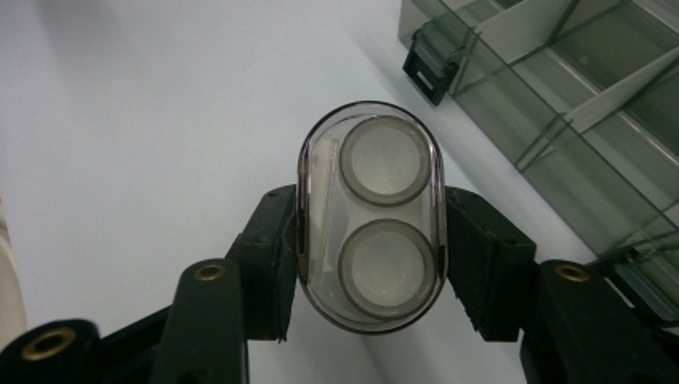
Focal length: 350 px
[request] For the log: distance between the black latch at pixel (428,56) and the point at (271,173)? Roughly is fine. Tell me briefly.
[reply] Estimated: 9 cm.
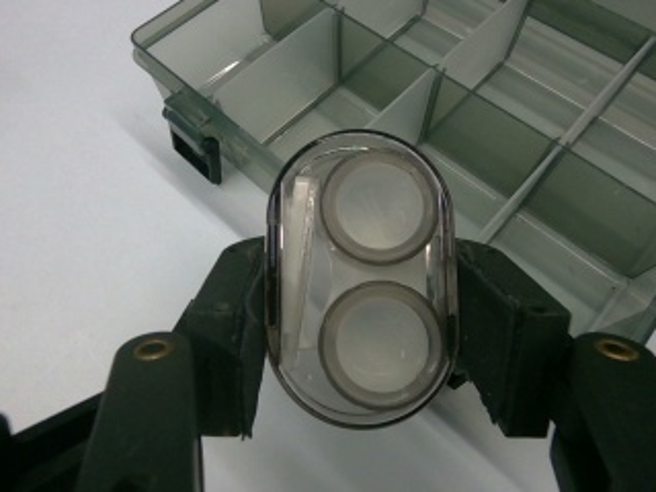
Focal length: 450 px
[request] For the log: distance between the point at (29,56) and the point at (470,355)? Roughly is fine. Tell me briefly.
[reply] Estimated: 25 cm.
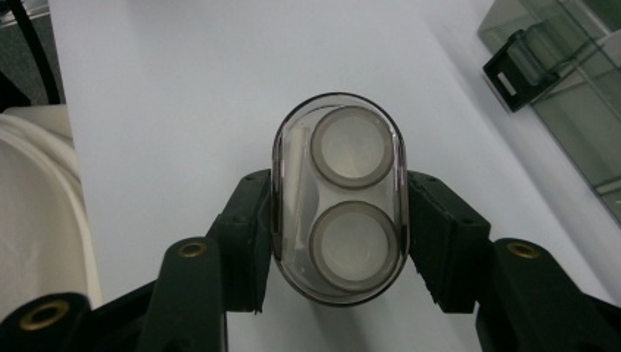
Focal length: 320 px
[request] For the log: distance between the point at (198,244) and the point at (422,132)? Roughly is fine. Tell me briefly.
[reply] Estimated: 12 cm.
